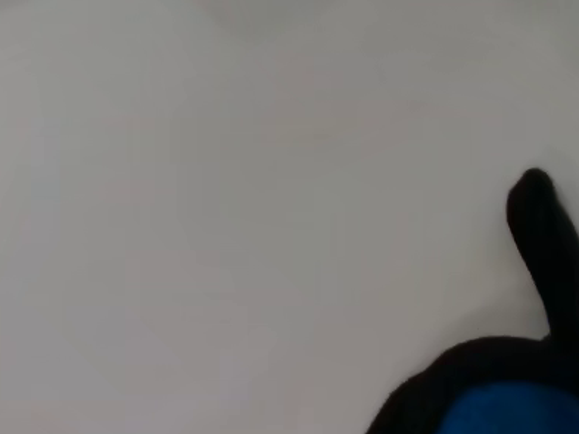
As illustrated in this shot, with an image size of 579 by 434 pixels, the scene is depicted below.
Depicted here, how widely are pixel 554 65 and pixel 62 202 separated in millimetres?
139

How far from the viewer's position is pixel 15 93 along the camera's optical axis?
26.4 centimetres

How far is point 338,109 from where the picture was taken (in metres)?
0.242

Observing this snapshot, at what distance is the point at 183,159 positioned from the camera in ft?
0.814

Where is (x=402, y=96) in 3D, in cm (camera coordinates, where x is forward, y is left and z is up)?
(23.8, -3.1, 3.3)

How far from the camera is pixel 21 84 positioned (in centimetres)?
26.4

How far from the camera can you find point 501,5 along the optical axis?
0.241 m

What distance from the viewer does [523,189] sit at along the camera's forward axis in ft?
0.721

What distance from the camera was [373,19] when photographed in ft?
0.816

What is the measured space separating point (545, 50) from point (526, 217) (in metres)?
0.048

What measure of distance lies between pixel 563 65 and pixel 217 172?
0.317 ft

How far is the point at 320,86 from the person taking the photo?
246 mm

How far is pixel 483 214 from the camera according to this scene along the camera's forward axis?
221 mm

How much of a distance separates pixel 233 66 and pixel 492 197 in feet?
0.273

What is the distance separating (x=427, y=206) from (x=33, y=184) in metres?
0.111

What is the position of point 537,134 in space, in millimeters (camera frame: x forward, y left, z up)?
(225, -63, 21)

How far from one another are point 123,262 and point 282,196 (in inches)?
1.82

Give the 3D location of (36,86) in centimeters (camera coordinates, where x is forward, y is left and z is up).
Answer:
(26.3, 7.4, 3.8)
